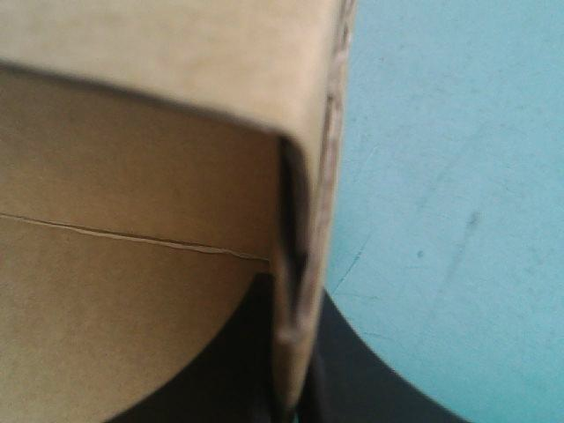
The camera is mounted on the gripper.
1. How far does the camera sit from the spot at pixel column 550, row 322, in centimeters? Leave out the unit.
26
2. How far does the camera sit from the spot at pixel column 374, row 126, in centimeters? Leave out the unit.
26
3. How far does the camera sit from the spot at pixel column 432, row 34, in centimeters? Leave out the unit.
26
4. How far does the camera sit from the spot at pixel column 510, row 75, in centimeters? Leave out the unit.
26
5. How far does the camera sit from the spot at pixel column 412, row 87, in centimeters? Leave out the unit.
26
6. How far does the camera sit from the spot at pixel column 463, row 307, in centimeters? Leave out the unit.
26
